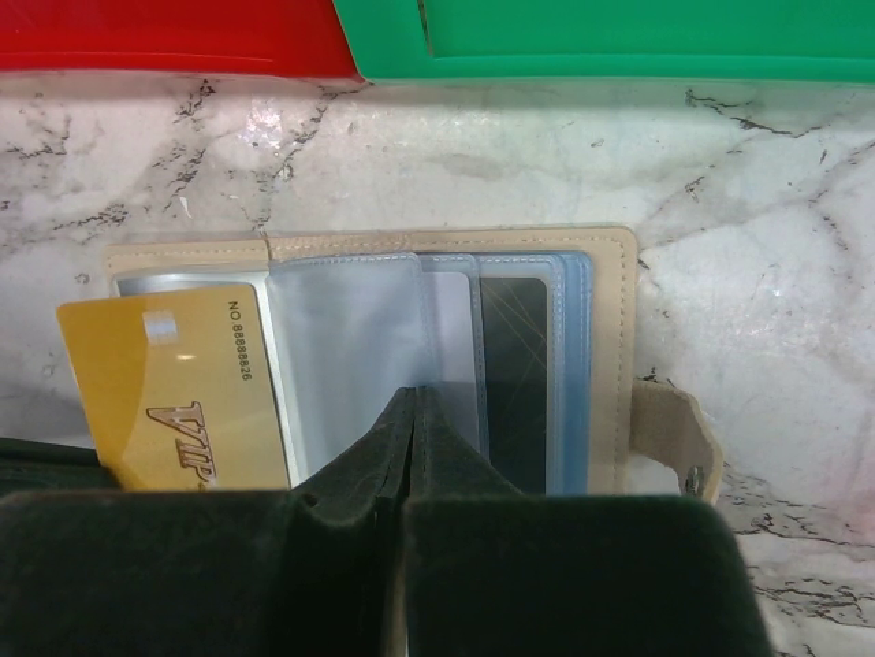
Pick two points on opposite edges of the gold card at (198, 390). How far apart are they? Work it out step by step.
Real span ~ 5.7 cm
Opposite edges: (85, 411), (278, 377)
Span in the image = sqrt((278 - 85)**2 + (411 - 377)**2) = 196 px
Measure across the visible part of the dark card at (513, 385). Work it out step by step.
Real span ~ 1.6 cm
Opposite edges: (486, 385), (546, 385)
Span in the image = 546 - 486 = 60 px
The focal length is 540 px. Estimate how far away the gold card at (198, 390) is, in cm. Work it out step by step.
Distance = focal length * real span / span in the image = 540 * 5.7 / 196 = 15.7 cm
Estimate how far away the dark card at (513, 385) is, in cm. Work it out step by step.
Distance = focal length * real span / span in the image = 540 * 1.6 / 60 = 14.4 cm
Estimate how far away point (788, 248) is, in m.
0.127
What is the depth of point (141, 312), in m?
0.151
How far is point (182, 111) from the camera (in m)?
0.154
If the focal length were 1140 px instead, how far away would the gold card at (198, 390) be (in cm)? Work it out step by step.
Distance = focal length * real span / span in the image = 1140 * 5.7 / 196 = 33.2 cm
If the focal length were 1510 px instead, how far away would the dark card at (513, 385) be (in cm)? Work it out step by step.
Distance = focal length * real span / span in the image = 1510 * 1.6 / 60 = 40.3 cm
